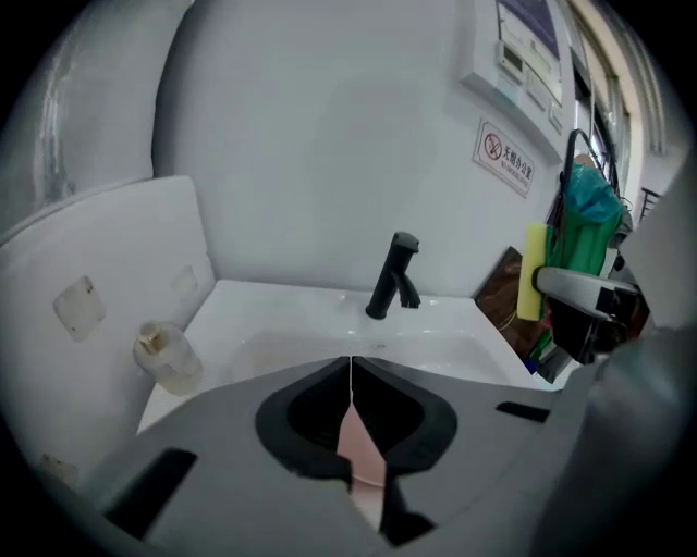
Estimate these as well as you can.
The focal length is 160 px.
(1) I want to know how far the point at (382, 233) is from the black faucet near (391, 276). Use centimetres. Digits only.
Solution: 11.7
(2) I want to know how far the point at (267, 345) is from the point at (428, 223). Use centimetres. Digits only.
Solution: 41.2
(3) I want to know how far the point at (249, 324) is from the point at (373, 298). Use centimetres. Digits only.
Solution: 23.6
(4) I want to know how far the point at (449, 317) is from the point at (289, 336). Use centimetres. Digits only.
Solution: 38.1
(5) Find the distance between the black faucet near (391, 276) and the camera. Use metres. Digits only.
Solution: 0.278
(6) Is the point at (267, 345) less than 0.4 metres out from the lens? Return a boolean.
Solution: True
